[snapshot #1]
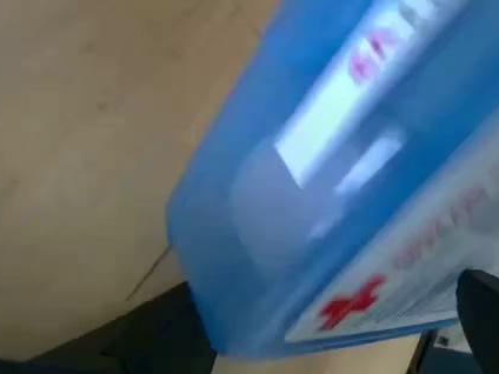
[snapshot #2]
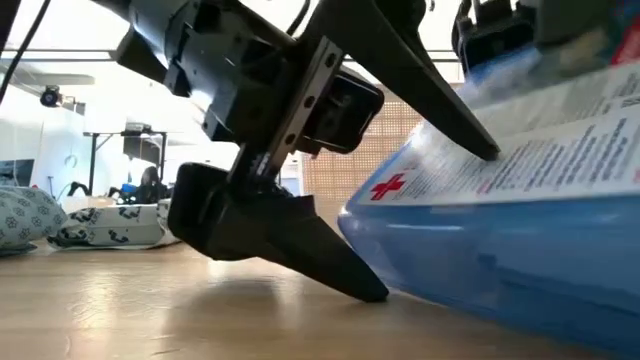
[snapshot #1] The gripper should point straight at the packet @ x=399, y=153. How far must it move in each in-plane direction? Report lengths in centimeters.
1 cm to the right; 4 cm up.

